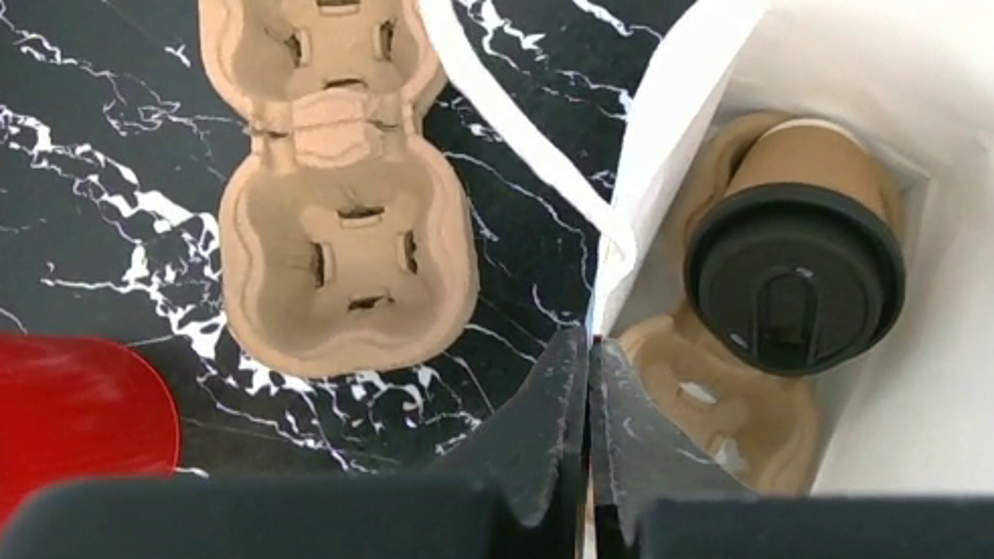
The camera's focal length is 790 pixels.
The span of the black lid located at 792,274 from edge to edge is 86 mm.
